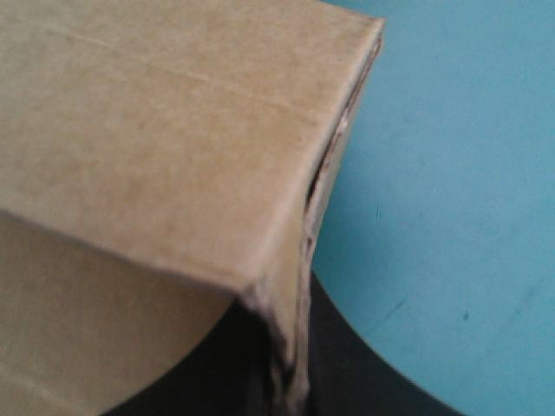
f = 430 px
> Farther one, the surface at x=434, y=344 or the surface at x=209, y=380?
the surface at x=434, y=344
> please estimate depth for the surface at x=492, y=330
Answer in centimetres.
around 23.9 cm
> The surface at x=354, y=141 is how far from the surface at x=209, y=380 (centimetres)?
around 20.0 cm
> What's the distance to the surface at x=510, y=203 from the camera position (centimetres)?
around 23.6 cm
> The surface at x=491, y=96 — depth (centimetres)?
around 23.7 cm
> What depth would a depth sensor at the camera report for the surface at x=375, y=284 (centimetres)?
around 24.9 cm
> how about the surface at x=354, y=141, is it farther than 54 cm from the camera
Answer yes or no.
no
